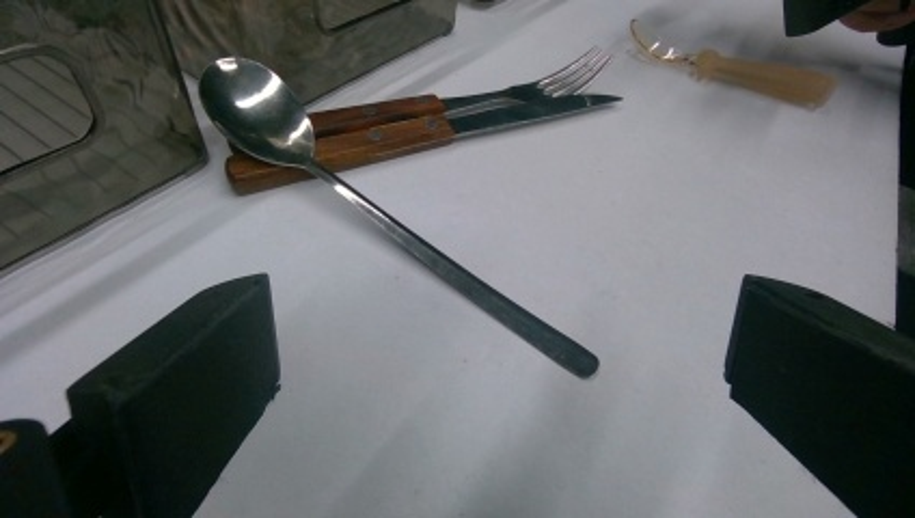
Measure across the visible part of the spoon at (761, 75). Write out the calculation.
True size ≈ 12.4 cm
Edge pixels: (635, 40), (830, 95)
Size in the image = √((830 - 635)² + (95 - 40)²) = 203 px
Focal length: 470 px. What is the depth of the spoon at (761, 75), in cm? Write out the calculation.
Depth = focal length × true size / size in the image = 470 × 12.4 / 203 = 28.7 cm
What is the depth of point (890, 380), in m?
0.061
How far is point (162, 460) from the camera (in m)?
0.055
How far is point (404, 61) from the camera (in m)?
0.267
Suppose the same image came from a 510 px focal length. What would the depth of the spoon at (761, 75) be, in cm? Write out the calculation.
Depth = focal length × true size / size in the image = 510 × 12.4 / 203 = 31.2 cm
